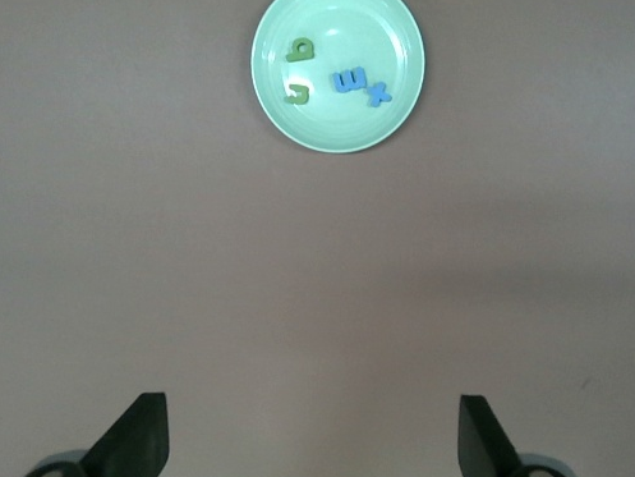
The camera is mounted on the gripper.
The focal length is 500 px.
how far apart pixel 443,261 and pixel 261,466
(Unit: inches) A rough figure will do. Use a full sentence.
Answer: The vector from pixel 443,261 to pixel 261,466 has a length of 15 inches.
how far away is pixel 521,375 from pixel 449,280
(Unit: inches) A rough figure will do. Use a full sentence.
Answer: The 3D distance between pixel 449,280 and pixel 521,375 comes to 7 inches.
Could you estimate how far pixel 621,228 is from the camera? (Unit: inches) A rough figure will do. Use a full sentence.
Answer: Along the camera's viewing axis, pixel 621,228 is 24 inches out.
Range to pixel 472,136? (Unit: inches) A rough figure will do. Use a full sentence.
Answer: The camera sees pixel 472,136 at a depth of 23 inches.
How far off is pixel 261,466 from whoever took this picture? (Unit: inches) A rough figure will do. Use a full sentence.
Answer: The distance from the camera to pixel 261,466 is 28 inches.
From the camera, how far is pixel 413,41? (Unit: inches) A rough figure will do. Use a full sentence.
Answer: The distance between the camera and pixel 413,41 comes out to 22 inches.
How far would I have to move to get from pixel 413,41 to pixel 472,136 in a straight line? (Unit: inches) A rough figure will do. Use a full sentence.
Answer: Going straight from pixel 413,41 to pixel 472,136 covers 5 inches.
